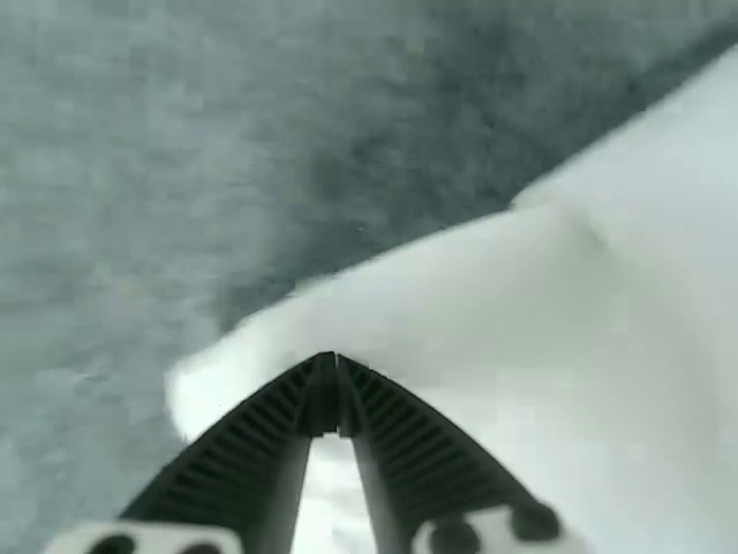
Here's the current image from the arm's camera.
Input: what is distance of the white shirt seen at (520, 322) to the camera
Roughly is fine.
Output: about 13 centimetres
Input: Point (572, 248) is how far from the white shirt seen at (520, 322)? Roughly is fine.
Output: about 2 centimetres
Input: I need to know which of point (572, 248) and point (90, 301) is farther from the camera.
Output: point (90, 301)
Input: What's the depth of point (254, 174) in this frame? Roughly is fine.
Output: about 15 centimetres
